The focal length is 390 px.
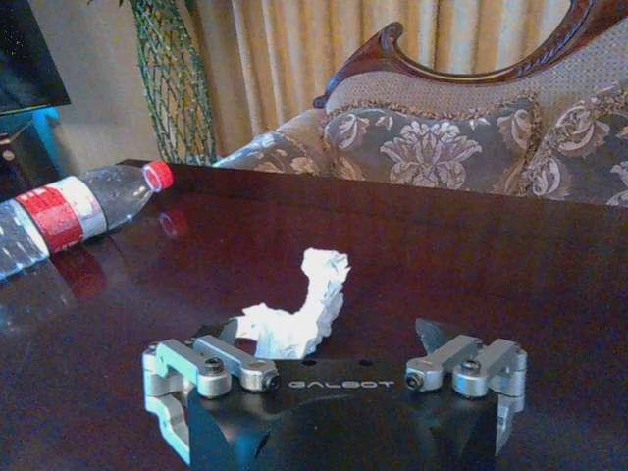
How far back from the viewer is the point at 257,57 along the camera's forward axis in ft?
7.398

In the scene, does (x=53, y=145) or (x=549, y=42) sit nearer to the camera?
(x=549, y=42)

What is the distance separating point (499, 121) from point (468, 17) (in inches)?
32.77

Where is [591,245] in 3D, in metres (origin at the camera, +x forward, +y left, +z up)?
(0.298, -0.220, -0.005)

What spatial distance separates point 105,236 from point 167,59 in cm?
160.3

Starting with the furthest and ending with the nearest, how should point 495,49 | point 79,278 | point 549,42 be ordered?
point 495,49
point 549,42
point 79,278

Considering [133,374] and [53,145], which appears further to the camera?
[53,145]

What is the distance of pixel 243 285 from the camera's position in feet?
0.993

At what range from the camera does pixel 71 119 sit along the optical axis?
2214 millimetres

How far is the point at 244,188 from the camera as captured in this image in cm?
46.7

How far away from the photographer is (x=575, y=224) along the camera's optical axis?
32.7cm

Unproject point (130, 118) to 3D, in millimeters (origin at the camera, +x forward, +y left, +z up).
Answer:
(2550, 1196, 807)

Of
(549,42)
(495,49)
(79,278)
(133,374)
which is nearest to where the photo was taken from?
(133,374)

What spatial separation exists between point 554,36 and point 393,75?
0.522m

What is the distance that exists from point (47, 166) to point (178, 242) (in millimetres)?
2338

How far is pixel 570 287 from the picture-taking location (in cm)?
26.0

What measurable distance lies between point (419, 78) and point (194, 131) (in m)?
1.191

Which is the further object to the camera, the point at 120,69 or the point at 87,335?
the point at 120,69

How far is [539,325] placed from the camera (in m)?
0.236

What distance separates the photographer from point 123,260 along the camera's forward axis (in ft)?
1.159

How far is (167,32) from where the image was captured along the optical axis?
1.678 m

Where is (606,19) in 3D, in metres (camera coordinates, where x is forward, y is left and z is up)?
(1.151, -0.893, 0.662)

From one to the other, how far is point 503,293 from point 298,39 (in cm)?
218.5
